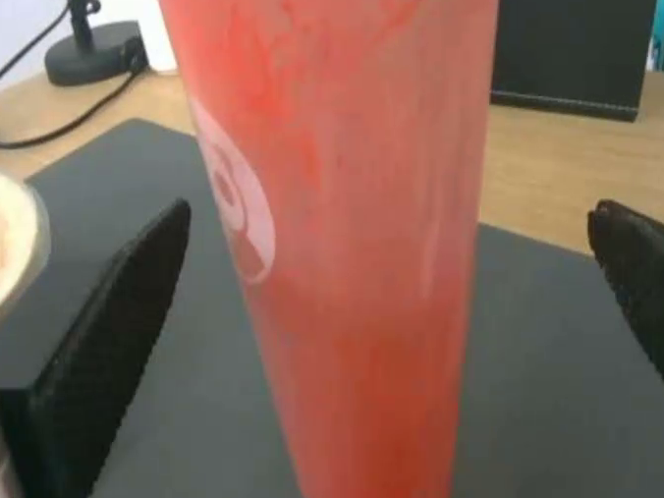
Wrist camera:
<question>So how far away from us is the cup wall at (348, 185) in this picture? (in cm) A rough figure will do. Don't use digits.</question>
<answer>nine centimetres</answer>
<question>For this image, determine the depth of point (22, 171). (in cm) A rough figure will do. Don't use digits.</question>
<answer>forty-six centimetres</answer>
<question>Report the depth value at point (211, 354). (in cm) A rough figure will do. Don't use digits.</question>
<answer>twenty-six centimetres</answer>
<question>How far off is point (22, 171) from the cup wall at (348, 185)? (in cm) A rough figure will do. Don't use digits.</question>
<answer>forty-seven centimetres</answer>
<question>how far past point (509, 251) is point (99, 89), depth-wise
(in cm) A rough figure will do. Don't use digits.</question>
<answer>thirty-one centimetres</answer>
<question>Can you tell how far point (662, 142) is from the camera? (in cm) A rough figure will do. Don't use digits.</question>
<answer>thirty-five centimetres</answer>
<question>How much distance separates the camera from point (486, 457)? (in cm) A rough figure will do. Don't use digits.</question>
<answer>twenty centimetres</answer>
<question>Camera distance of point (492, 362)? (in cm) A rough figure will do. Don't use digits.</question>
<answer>twenty-three centimetres</answer>
